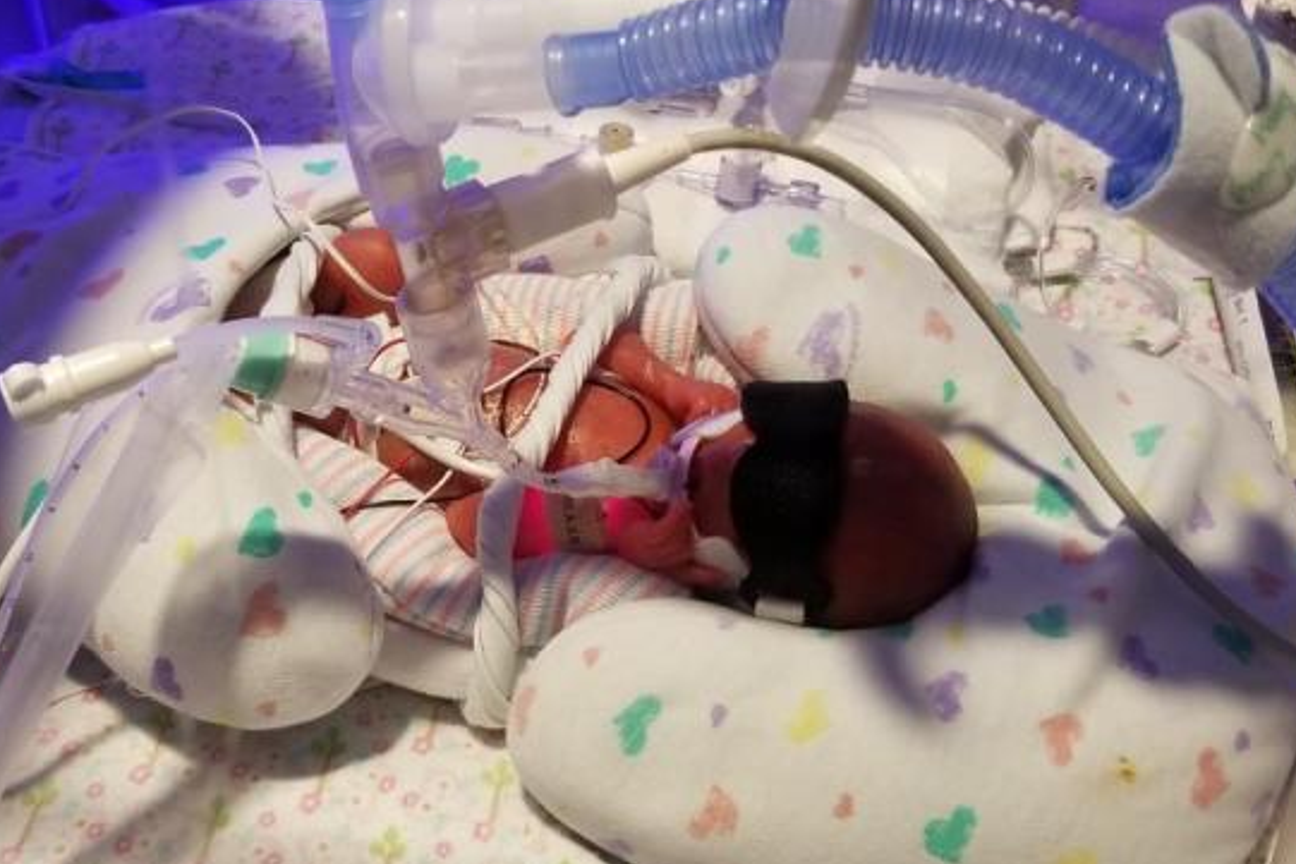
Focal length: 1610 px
From the camera, how far is the ribbed hose segment @ (892, 44)? Reply in plain English.
I'd say 14 in.
For this image, determine the depth of the tubing holder. Reply in plain English.
13 in.
Of pixel (453, 75) and pixel (753, 719), which one is farther from the camera? Reply in plain English.
My answer is pixel (753, 719).
How far is it from the ribbed hose segment @ (892, 44) over to the tubing holder @ (1237, 147)? Reply in plain English.
Around 3 in, point to point.
